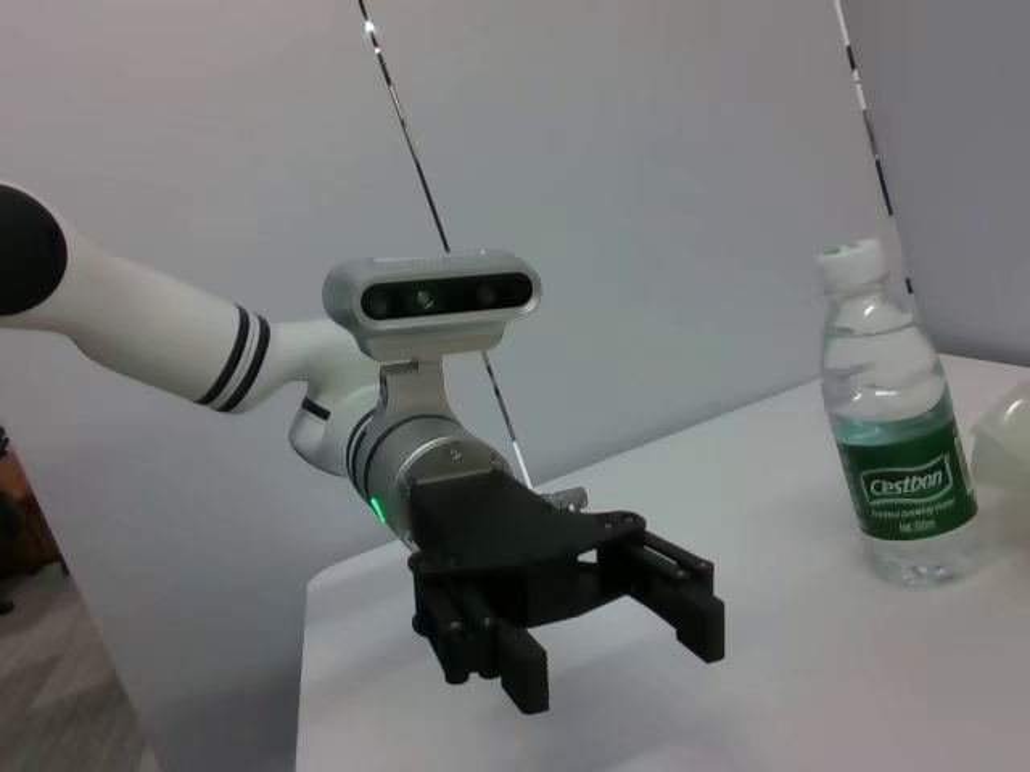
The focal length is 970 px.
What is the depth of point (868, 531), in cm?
51.8
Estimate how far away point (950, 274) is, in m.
0.861
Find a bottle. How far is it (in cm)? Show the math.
Position in the image: (885, 386)
Endpoints: (844, 247), (938, 583)
Size in the image = √((938 - 844)² + (583 - 247)²) = 349 px
Real size ≈ 18.0 cm
Depth = focal length × real size / size in the image = 970 × 18.0 / 349 = 50.0 cm
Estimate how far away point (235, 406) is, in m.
0.551
